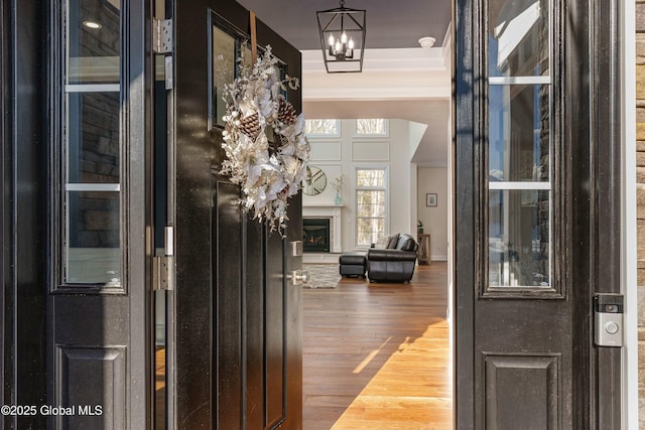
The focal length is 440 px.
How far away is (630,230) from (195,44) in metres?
1.59

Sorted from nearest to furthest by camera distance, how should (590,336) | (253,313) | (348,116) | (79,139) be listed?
(590,336) → (79,139) → (253,313) → (348,116)

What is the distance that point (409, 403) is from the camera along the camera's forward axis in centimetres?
302

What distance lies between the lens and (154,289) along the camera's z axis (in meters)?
1.57

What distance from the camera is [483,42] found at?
1482mm

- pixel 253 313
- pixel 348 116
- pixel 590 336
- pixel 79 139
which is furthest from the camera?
pixel 348 116

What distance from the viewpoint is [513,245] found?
1521 millimetres

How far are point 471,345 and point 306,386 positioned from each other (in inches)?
85.0

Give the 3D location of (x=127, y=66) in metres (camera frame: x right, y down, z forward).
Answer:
(-0.69, -0.52, 1.56)

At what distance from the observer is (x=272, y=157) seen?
1.95 metres

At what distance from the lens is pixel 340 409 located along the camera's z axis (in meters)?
2.96

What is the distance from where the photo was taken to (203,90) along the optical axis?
1.72 metres

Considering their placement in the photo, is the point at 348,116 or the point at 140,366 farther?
the point at 348,116

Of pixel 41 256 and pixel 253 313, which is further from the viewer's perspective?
pixel 253 313

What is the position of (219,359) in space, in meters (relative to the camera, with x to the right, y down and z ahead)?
(-0.42, 0.59, 1.82)

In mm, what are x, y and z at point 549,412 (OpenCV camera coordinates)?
(740, 643, 1443)

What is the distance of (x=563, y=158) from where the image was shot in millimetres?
1453

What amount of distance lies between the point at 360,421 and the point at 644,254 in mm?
2008

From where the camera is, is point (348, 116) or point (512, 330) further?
point (348, 116)

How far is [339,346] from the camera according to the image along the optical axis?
14.0ft

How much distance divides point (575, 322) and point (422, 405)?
182cm

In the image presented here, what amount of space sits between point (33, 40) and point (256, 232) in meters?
1.13

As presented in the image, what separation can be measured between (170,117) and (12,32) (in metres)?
0.58
